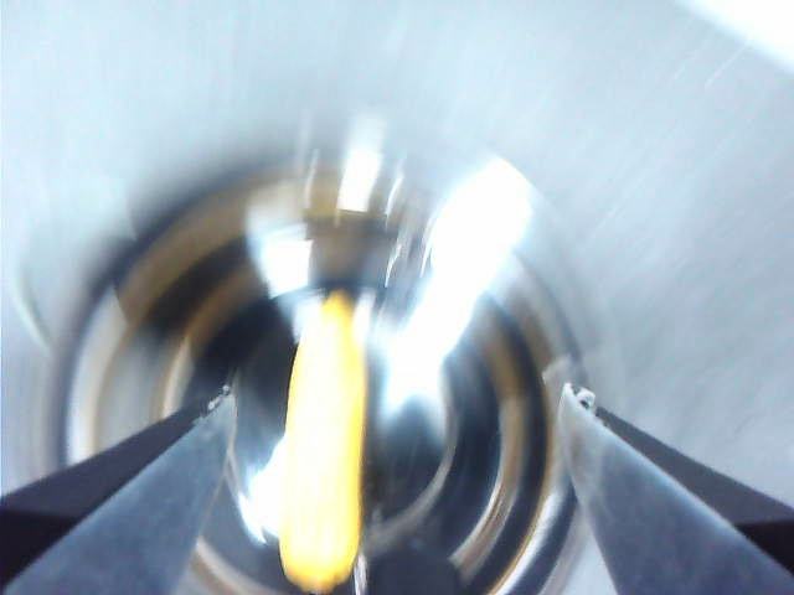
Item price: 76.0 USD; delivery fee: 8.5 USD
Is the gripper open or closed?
Open
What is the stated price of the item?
76.0 USD
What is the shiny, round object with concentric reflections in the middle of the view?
It appears to be a shiny metal vessel, such as a bowl or a pot.
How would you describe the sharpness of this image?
Blurry, with visible motion blur
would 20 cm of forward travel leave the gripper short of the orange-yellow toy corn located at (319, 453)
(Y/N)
N
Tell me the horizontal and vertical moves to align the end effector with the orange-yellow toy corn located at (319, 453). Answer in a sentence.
You'd go 4.2 cm left and 9.7 cm down.
